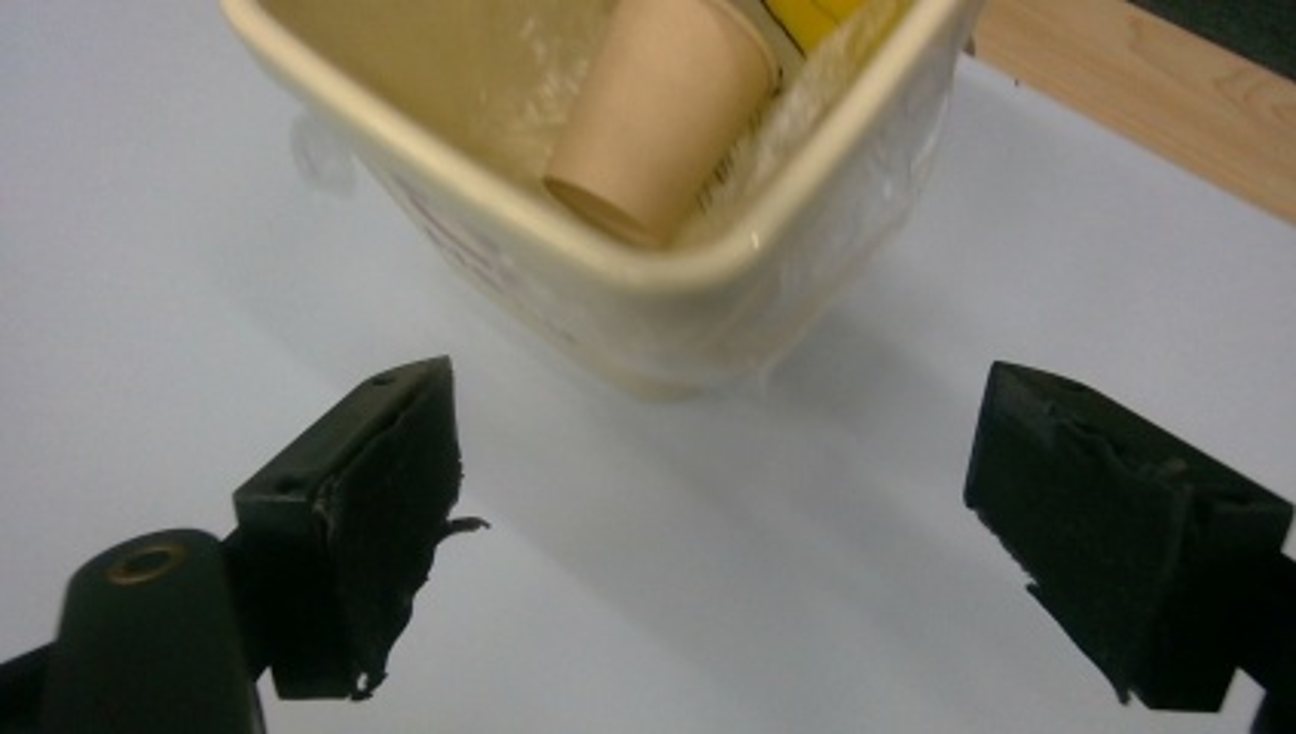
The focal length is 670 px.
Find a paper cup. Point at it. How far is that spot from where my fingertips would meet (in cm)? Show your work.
Where the fingertips would meet: at (699, 405), depth ≈ 11.2 cm
Paper cup: at (658, 117), depth ≈ 24.0 cm
Ahead = object depth − fingertip depth = 24.0 − 11.2 = 12.8 cm
Right of the fingertips ≈ -0.5 cm
Down from the fingertips ≈ -9.6 cm
Distance = √(ahead² + right² + down²) = √(12.8² + (-0.5)² + (-9.6)²) = 16.0 cm
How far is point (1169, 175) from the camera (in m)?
0.302
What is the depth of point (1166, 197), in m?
0.299
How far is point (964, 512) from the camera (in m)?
0.263
